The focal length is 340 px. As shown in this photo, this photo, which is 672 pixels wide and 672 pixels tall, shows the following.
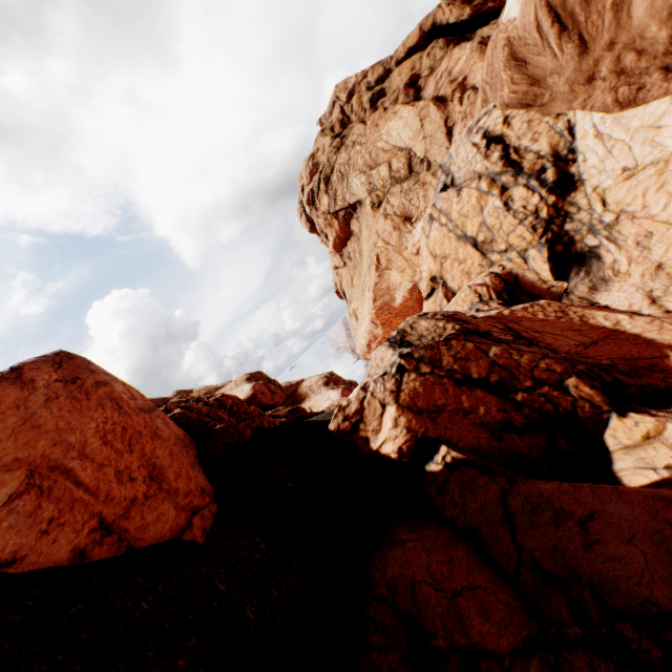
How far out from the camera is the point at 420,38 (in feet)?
98.2

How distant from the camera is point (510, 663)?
434cm

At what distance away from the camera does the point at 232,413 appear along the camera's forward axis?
34.0ft

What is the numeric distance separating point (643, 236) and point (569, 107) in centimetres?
637

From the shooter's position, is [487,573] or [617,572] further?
[487,573]

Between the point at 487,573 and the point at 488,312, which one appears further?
the point at 488,312

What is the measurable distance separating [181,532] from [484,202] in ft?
53.9

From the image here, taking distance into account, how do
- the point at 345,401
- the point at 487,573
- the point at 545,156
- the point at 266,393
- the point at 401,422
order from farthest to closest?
the point at 266,393 > the point at 545,156 > the point at 345,401 > the point at 401,422 > the point at 487,573

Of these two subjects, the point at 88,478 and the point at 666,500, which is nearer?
the point at 666,500

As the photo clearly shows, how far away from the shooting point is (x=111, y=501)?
596cm

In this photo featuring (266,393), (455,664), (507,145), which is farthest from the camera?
(266,393)

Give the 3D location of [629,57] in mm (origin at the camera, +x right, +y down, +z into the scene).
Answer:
(9519, -9042, 10898)

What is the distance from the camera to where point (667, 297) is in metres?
9.89

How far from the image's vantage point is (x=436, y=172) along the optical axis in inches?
1012

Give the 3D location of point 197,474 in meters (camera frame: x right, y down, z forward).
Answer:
(-2.99, 2.99, 7.27)

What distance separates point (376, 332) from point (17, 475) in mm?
26801

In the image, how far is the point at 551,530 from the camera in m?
5.16

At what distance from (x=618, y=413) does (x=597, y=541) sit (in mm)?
4012

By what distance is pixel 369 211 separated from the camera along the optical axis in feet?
96.2

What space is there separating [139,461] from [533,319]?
38.3ft

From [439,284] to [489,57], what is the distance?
10.7 m

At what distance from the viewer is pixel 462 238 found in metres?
17.0

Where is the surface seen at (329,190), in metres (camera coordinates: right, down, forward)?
(-0.70, -14.92, 34.47)
